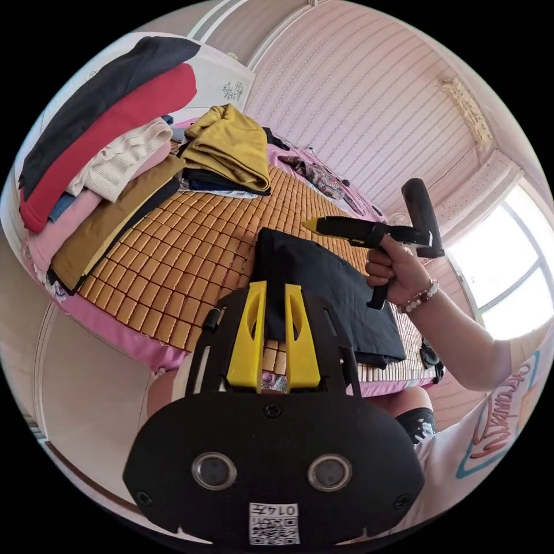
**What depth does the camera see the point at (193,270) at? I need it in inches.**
About 10.3 inches.

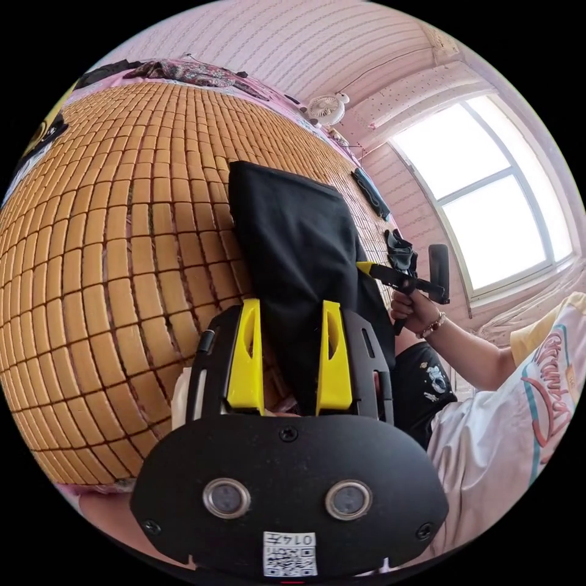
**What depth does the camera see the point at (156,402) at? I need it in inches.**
About 3.6 inches.

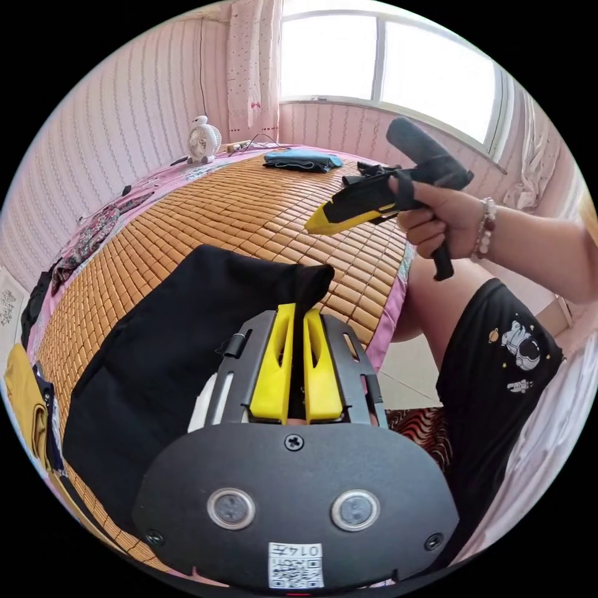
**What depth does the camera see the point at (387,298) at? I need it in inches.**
About 10.1 inches.

